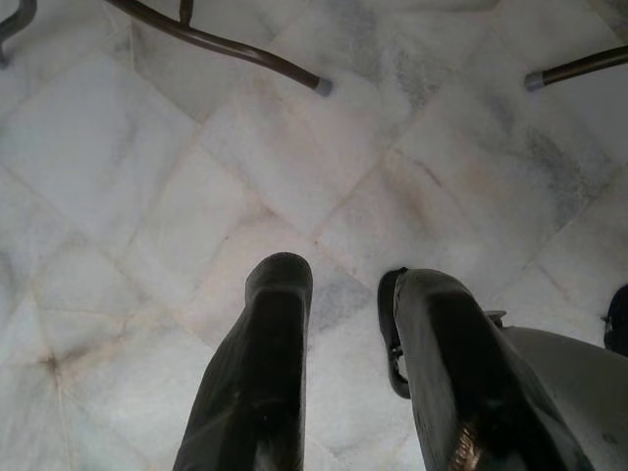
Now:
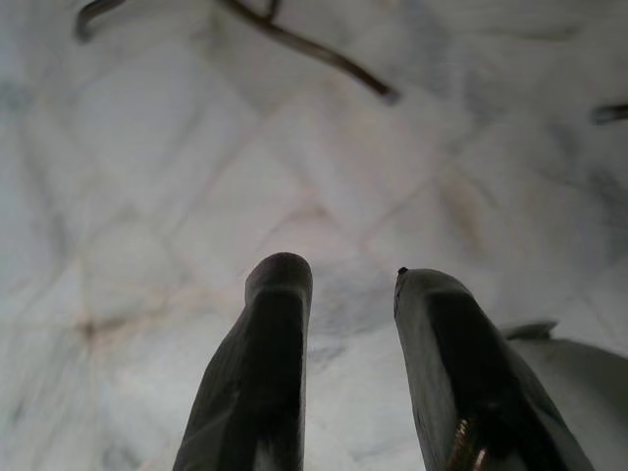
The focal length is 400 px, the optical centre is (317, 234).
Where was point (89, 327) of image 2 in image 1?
[52, 360]
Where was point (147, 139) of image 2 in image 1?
[83, 162]
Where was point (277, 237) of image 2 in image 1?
[228, 245]
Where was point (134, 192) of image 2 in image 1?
[78, 218]
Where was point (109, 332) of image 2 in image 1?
[72, 363]
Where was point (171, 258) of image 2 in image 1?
[125, 280]
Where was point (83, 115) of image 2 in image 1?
[12, 144]
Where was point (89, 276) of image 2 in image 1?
[44, 310]
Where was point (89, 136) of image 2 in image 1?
[22, 166]
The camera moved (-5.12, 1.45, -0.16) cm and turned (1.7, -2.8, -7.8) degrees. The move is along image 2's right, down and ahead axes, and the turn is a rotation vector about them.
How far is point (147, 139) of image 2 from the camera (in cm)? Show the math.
Match in image 1: (83, 162)
Lens distortion: small
Without the rotation = (83, 162) rotated by (-1.7, 2.8, 7.8) degrees = (120, 147)
Parallax in x = 120 - 147 = -27 px
Pixels from centre = 120 - 317 = -197 px
Depth = (focal length * move right - pixels from centre * move ahead) / parallax = (400 * (-5.12) - (-197) * (-0.16)) / (-27) = (-2048 - 31.52) / (-27) = -2079.52 / (-27) = 77.0 cm
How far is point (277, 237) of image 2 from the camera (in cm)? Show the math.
Match in image 1: (228, 245)
Lens distortion: small
Without the rotation = (228, 245) rotated by (-1.7, 2.8, 7.8) degrees = (247, 246)
Parallax in x = 247 - 277 = -30 px
Pixels from centre = 247 - 317 = -70 px
Depth = (focal length * move right - pixels from centre * move ahead) / parallax = (400 * (-5.12) - (-70) * (-0.16)) / (-30) = (-2048 - 11.2) / (-30) = -2059.2 / (-30) = 68.6 cm
